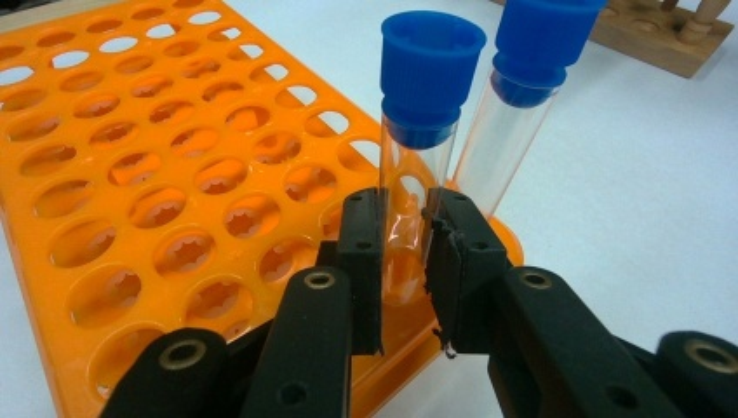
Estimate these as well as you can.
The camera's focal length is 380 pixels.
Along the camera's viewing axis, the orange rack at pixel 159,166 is 0.14 metres out.
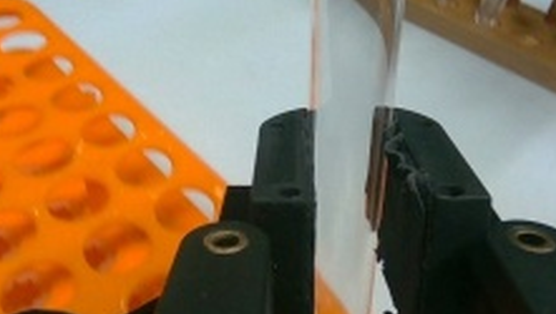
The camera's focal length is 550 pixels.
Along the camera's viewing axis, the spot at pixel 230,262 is 0.07 metres out.
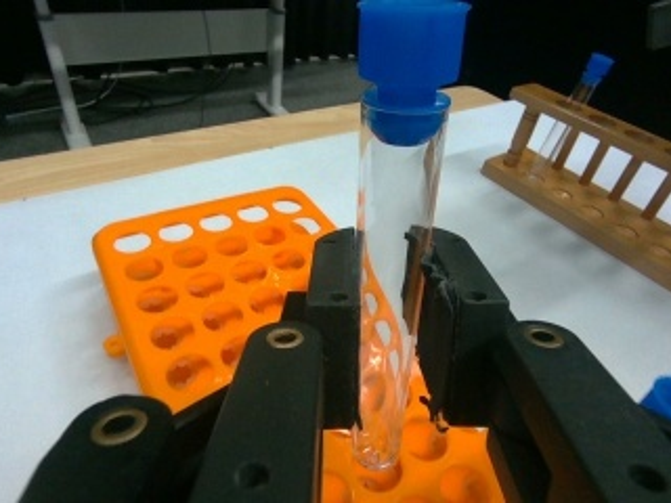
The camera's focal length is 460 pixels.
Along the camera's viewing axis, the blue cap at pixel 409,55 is 0.06 metres out.
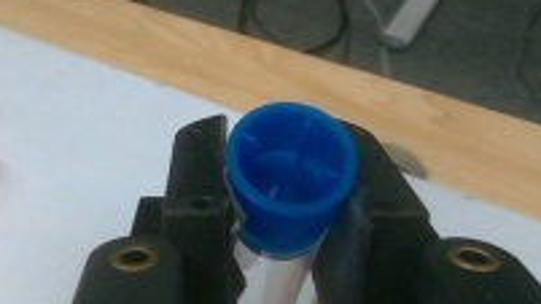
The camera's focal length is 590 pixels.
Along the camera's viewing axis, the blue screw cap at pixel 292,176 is 0.09 metres out.
